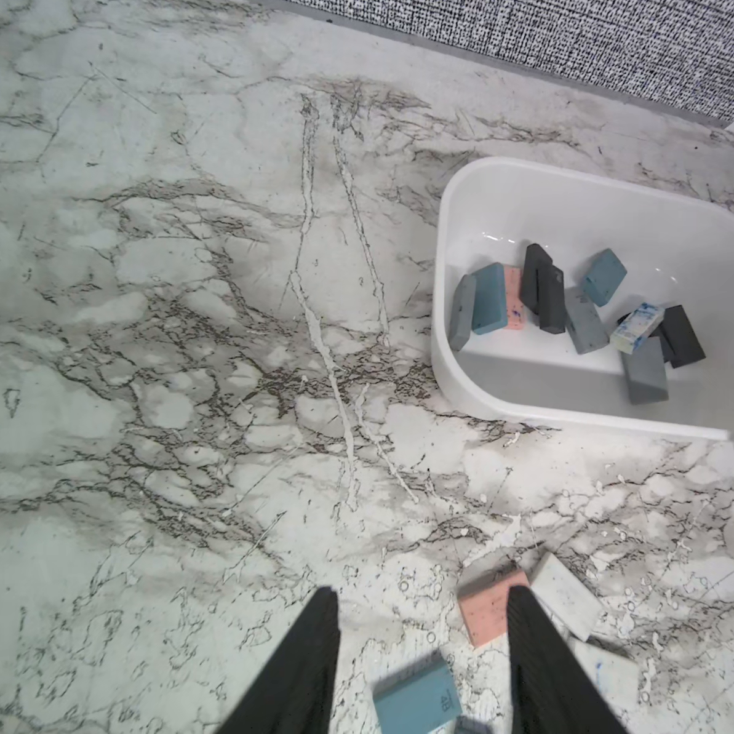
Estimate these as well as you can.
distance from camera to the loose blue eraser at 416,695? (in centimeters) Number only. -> 22.1
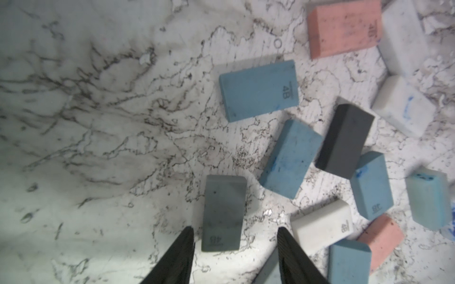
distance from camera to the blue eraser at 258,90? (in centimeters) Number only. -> 8.6
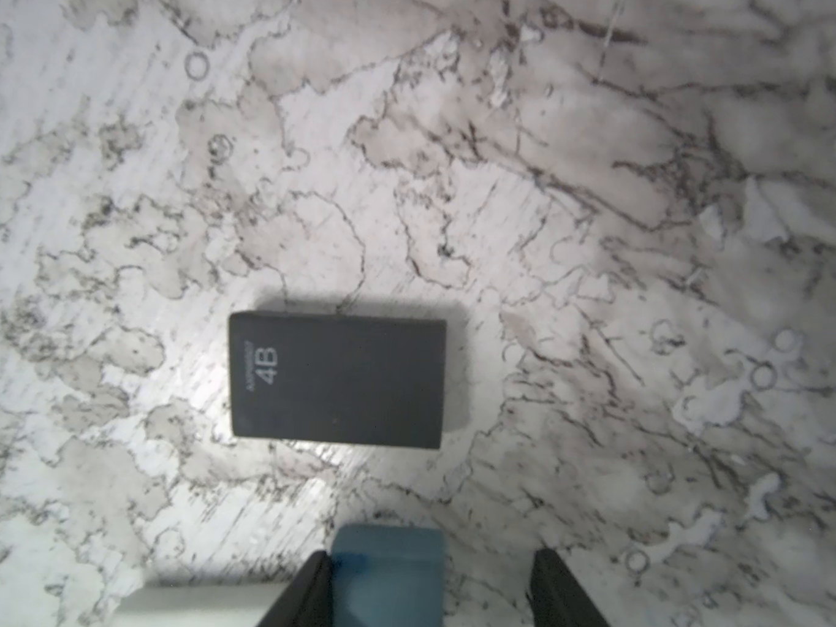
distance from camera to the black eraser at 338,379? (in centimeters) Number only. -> 8.9
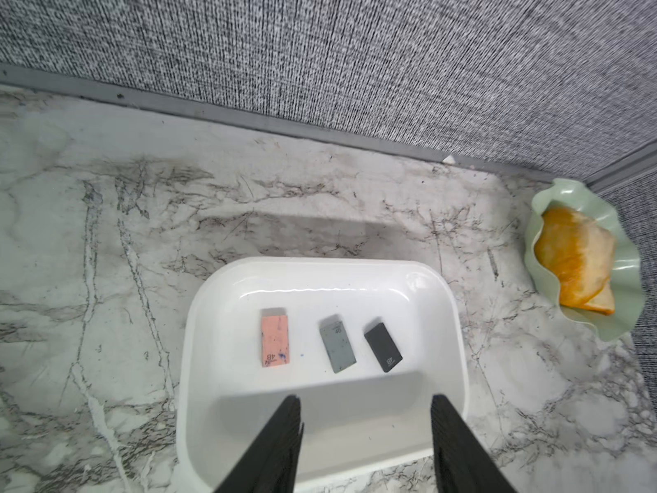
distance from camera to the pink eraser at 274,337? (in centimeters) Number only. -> 26.1
